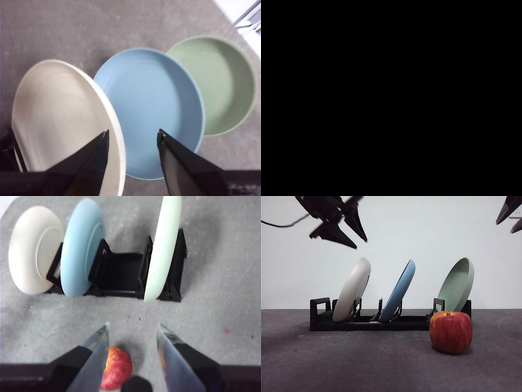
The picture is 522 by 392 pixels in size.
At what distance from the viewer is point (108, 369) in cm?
28.9

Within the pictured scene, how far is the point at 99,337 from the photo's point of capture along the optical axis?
0.348ft

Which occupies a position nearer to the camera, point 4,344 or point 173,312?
point 173,312

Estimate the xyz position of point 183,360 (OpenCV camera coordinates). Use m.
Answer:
(0.022, 0.030, 0.084)

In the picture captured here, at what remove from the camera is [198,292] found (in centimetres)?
36.1

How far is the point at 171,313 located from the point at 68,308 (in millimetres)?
261

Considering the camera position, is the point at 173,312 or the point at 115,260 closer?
the point at 173,312

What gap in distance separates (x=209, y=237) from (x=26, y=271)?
1.289ft

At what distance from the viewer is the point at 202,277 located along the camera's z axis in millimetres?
372

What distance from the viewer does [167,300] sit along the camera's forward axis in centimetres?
37.2

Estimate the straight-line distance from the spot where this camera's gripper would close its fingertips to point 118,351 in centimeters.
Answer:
19.6

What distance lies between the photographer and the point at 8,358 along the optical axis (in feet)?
1.518

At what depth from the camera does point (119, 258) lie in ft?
1.511

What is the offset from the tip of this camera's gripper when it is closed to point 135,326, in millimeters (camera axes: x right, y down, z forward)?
(4, 42, 246)

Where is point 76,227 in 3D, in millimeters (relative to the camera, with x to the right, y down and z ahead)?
(-89, -102, 286)

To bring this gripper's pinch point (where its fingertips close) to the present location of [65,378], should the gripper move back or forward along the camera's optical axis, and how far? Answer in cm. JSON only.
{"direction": "back", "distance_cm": 7.1}

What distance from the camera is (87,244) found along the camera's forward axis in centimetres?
31.4

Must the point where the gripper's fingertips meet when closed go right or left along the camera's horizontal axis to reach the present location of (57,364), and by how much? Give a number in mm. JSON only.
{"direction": "left", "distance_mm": 24}

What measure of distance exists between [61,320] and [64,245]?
235mm

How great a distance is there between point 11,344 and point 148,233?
1.504 ft

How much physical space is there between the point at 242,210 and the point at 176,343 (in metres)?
0.428

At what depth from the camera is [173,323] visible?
354 millimetres

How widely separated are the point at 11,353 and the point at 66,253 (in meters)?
0.349

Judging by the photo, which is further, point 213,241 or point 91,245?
point 213,241

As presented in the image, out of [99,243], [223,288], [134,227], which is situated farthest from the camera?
[134,227]

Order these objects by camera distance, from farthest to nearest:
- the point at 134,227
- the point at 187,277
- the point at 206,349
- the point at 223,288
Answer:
1. the point at 134,227
2. the point at 187,277
3. the point at 223,288
4. the point at 206,349

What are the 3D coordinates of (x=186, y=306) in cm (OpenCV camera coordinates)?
(10.3, 2.5, 35.9)
